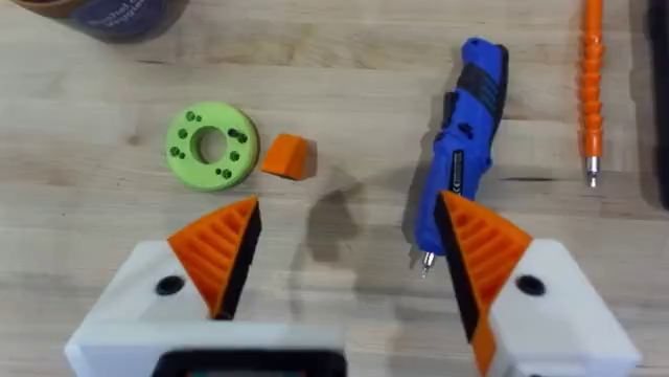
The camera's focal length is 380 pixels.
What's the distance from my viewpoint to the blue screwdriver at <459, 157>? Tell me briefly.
Depth: 338 mm.
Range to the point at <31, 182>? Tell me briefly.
Estimated at 407 mm.
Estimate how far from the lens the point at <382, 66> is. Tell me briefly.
I'd estimate 390 mm.
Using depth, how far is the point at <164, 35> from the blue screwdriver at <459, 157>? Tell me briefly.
I get 328 mm.
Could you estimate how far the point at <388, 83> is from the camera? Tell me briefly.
About 389 mm.
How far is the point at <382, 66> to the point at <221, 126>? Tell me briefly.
Roughly 172 mm in a straight line.
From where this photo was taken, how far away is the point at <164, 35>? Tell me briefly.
Somewhere near 405 mm.
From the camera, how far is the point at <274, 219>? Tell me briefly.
Maybe 390 mm.
